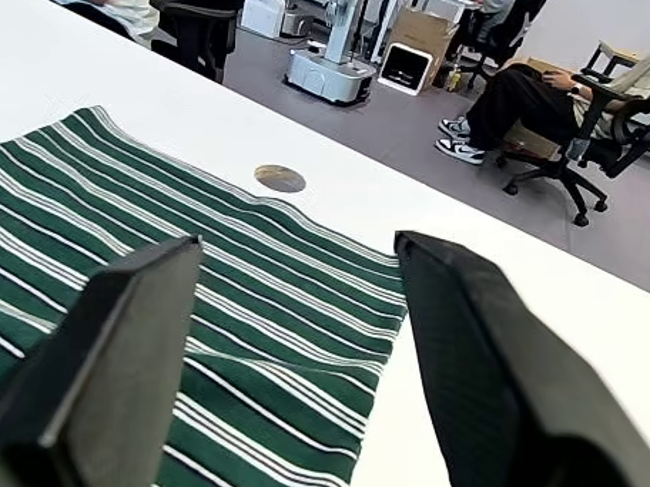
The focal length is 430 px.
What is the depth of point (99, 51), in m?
0.517
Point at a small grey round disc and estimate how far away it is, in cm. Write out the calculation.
Position in the image: (281, 180)
Edge pixels: (255, 171), (305, 187)
Span in pixels = √((305 - 255)² + (187 - 171)²) = 52 px
Real span ≈ 4.8 cm
Depth = focal length · real span / span in pixels = 430 · 4.8 / 52 = 39.7 cm
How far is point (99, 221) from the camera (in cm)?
28.9
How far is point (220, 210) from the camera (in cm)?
33.7
